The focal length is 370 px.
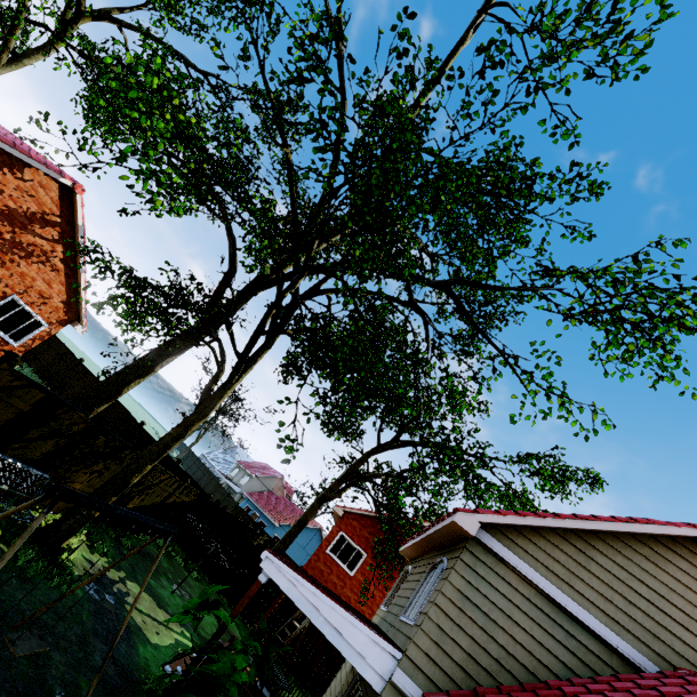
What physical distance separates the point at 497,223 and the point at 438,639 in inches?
581

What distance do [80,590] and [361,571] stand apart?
16751 millimetres

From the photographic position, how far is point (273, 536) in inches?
1626

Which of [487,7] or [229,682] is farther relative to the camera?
[487,7]

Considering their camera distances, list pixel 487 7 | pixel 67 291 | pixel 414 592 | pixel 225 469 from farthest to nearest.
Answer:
pixel 225 469, pixel 67 291, pixel 487 7, pixel 414 592

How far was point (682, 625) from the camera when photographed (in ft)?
23.5

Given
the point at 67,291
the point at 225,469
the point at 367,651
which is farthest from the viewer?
the point at 225,469

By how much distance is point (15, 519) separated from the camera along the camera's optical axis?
7.84 metres

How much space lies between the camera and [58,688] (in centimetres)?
543

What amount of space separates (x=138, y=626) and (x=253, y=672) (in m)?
3.59

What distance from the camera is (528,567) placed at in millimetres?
7567

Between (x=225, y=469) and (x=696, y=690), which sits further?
(x=225, y=469)

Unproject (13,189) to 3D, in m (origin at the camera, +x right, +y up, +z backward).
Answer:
(-11.14, 5.29, -11.95)

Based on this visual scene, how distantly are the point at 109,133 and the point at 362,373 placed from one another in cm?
1652

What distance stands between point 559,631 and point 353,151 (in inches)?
372

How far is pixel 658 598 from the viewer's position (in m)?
7.39

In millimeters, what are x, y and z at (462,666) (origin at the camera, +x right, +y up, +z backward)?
(2073, -5815, -6749)

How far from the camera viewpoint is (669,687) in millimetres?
5724

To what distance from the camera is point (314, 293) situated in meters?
11.4

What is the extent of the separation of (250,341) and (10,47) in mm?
32887

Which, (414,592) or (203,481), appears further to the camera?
(203,481)

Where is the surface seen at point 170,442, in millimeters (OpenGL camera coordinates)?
(-4574, -2421, -9354)

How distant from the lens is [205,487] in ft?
156
